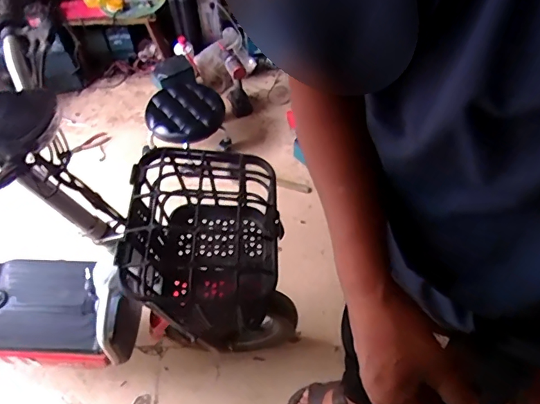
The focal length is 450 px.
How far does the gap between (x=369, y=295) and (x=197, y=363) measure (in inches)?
41.87

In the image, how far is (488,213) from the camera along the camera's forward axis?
1.084ft

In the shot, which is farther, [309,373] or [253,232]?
[309,373]

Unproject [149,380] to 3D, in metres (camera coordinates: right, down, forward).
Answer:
(-0.352, 0.524, 1.323)

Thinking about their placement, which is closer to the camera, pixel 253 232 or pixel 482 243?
pixel 482 243

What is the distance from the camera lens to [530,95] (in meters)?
0.228

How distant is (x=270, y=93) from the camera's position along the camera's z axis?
206.1 cm

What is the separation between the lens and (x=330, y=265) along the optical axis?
1.502 m

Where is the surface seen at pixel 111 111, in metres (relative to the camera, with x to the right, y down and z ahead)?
(-0.724, -0.414, 2.068)

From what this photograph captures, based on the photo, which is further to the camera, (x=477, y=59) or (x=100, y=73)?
(x=100, y=73)

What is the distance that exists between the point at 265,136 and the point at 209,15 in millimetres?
649

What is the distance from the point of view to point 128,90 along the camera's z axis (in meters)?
2.164

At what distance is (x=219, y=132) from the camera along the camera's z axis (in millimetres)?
1790

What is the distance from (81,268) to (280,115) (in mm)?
1129

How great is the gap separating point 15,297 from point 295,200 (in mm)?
936

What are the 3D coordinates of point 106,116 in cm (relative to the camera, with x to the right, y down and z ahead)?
(-73.4, -38.5, 203.4)

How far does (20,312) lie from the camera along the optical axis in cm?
112.5

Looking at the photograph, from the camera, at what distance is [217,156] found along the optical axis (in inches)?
35.26

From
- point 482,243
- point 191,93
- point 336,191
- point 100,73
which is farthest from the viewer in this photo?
point 100,73

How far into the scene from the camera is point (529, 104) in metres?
0.232

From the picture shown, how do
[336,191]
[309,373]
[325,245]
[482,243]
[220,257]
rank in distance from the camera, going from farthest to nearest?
[325,245]
[309,373]
[220,257]
[336,191]
[482,243]

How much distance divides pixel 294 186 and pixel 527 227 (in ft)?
4.667

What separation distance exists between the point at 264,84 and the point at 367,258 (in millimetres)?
1800
